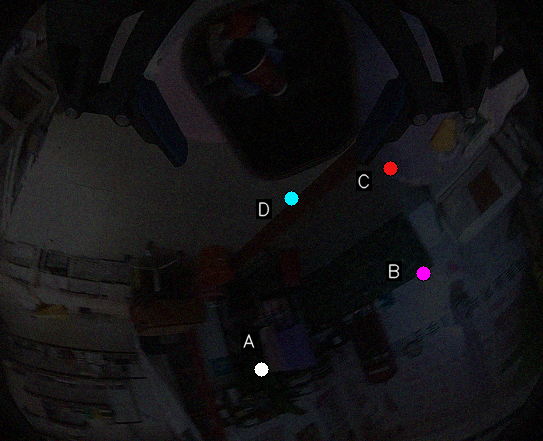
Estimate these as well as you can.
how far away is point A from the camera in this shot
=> It's 1.46 meters away.
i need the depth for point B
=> Maybe 2.09 meters.
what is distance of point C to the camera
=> Somewhere near 0.46 meters.
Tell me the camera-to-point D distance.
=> Approximately 1.46 meters.
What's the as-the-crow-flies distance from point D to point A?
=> Straight line: 1.43 meters.
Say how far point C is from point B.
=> About 2.47 meters.
